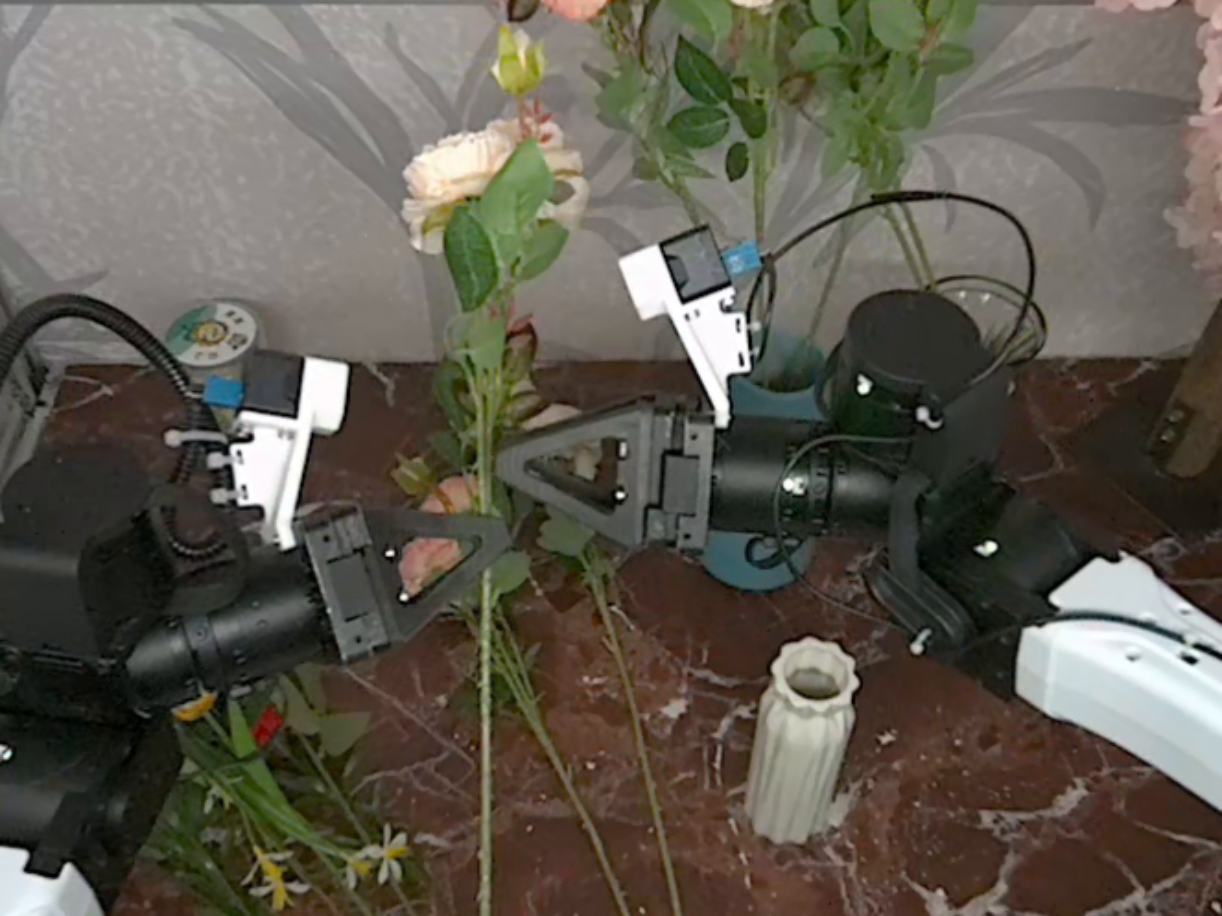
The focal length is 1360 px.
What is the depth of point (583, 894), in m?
0.917
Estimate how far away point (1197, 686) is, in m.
0.523
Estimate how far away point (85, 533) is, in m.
0.512
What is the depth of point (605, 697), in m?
1.017
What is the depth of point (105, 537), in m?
0.519
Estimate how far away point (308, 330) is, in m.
1.250
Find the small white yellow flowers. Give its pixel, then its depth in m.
(264, 881), 0.853 m
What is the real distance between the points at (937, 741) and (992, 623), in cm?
45.6
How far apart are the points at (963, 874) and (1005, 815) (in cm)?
5.6
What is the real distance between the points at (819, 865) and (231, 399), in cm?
54.2
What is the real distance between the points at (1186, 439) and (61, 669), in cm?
90.7
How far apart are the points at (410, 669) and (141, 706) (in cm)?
48.9
